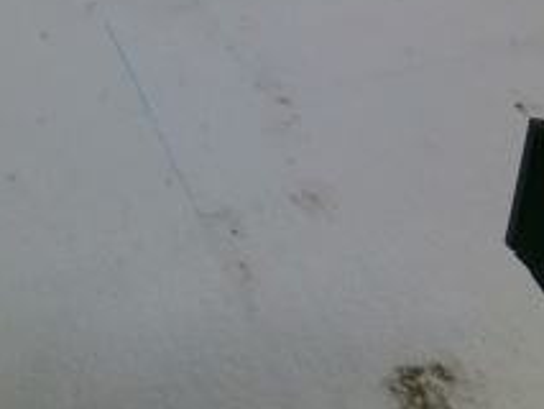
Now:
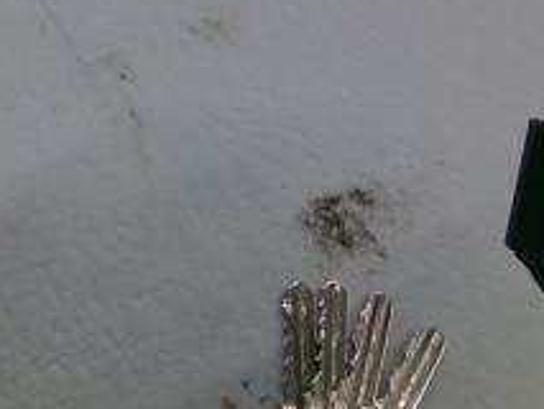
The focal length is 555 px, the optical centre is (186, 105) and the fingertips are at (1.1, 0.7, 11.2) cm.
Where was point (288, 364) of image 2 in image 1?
out of view
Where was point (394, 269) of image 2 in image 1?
out of view
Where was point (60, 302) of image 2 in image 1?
out of view
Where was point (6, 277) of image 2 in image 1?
[125, 394]
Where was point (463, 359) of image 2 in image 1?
out of view
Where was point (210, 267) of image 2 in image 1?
out of view
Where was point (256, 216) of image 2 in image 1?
[347, 374]
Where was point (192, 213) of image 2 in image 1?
[290, 362]
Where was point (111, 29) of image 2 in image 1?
[225, 189]
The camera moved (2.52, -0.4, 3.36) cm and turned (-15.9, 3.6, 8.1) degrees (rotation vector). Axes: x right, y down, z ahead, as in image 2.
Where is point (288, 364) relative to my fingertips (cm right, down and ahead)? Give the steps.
Match in image 1: out of view, so can't triangulate
Estimated depth: about 12.5 cm
Right of the camera = (x - centre x) * depth / focal length = (288 - 186) * 12.5 / 555 = 2.3 cm
Down from the camera = (y - centre y) * depth / focal length = (364 - 105) * 12.5 / 555 = 5.8 cm
From the fingertips = (right, down, depth) - fingertips = (2.3, 5.8, 12.5) - (1.1, 0.7, 11.2) = (1.2, 5.1, 1.3) cm
If I closed now, would that point be between the fingertips? no
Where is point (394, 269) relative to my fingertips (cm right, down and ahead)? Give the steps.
Match in image 1: out of view, so can't triangulate
Estimated depth: about 13.9 cm
Right of the camera = (x - centre x) * depth / focal length = (394 - 186) * 13.9 / 555 = 5.2 cm
Down from the camera = (y - centre y) * depth / focal length = (269 - 105) * 13.9 / 555 = 4.1 cm
From the fingertips = (right, down, depth) - fingertips = (5.2, 4.1, 13.9) - (1.1, 0.7, 11.2) = (4.1, 3.4, 2.7) cm
If I closed now, would that point be between the fingertips? no
